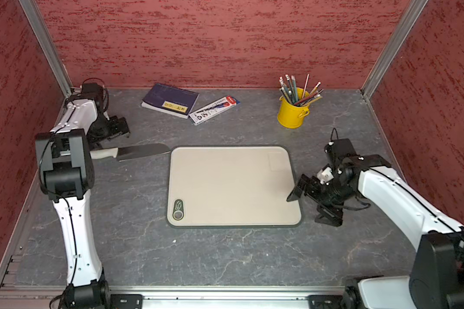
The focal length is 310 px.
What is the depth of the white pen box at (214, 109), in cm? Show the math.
Edge pixels: (192, 120), (236, 98)
True size ~ 18.9 cm
Size in the image = sqrt((236 - 192)**2 + (120 - 98)**2) = 49 px
Depth = focal length * true size / size in the image = 310 * 18.9 / 49 = 119.6 cm
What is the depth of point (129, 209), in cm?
92.2
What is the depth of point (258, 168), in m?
1.009
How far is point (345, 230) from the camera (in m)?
0.887
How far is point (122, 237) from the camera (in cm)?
87.1
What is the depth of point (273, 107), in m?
1.188
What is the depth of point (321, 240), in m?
0.876
